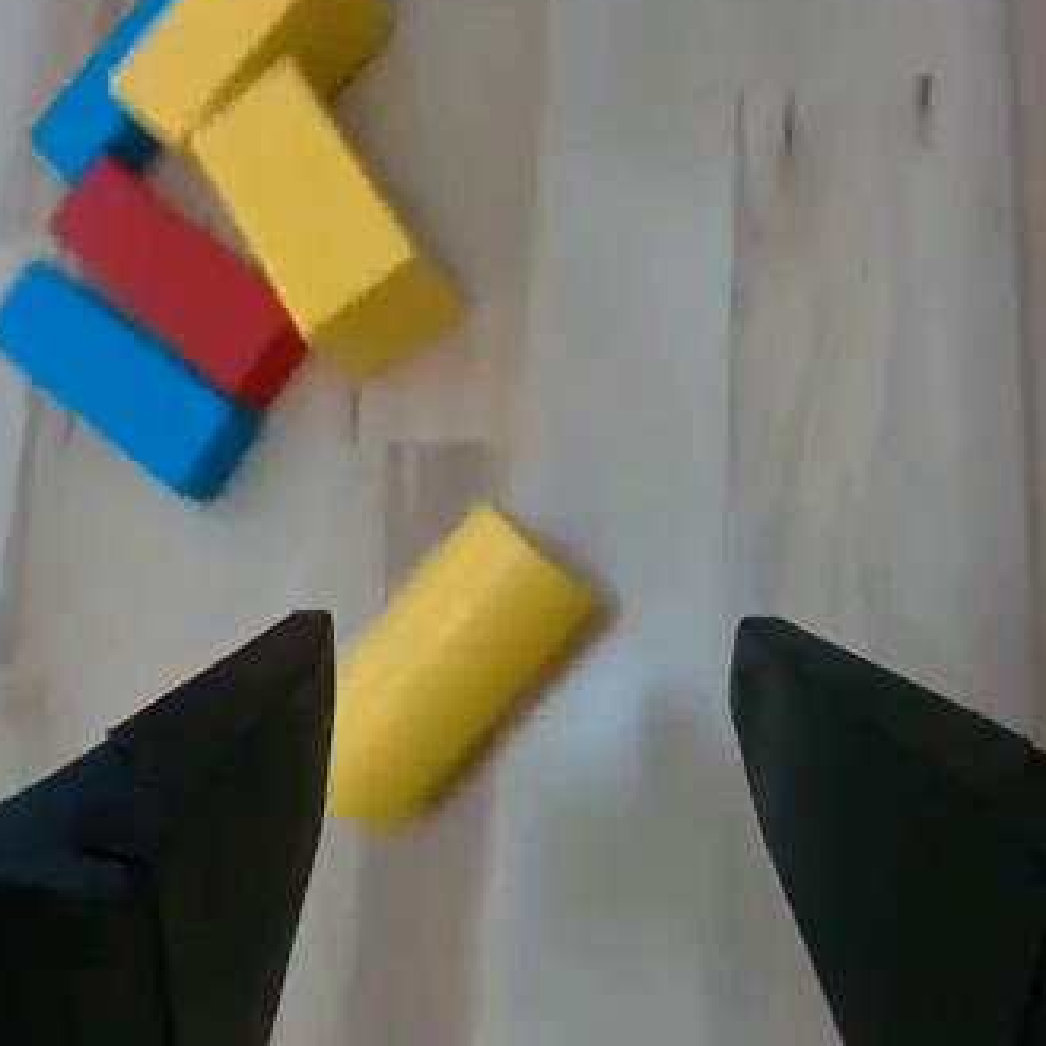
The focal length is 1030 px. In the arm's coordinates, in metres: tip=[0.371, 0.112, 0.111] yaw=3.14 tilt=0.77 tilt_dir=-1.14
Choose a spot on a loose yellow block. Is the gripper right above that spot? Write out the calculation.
Loose yellow block: at (440, 666)
Where the gripper would land: (698, 740)
Error right in the image ≈ -0.042 m
Error up in the image ≈ 0.013 m
Image right, in the arm's axes = (cos(yaw), sin(yaw)) = (cos(3.14), sin(3.14)) = (-1.000, 0.002)
Image up, in the arm's axes = (-sin(yaw), cos(yaw)) = (-0.002, -1.000)
Move = error right × image right + error up × image up = -0.042 × (-1.000, 0.002) + 0.013 × (-0.002, -1.000) = (0.042, -0.013) m
New position = tip + move = (0.371, 0.112) + (0.042, -0.013) = (0.413, 0.099) m
Distance to move = √(0.042² + (-0.013)²) = 0.044 m
Lined up (within 0.02 m)? 0.044 ≥ 0.02, so no
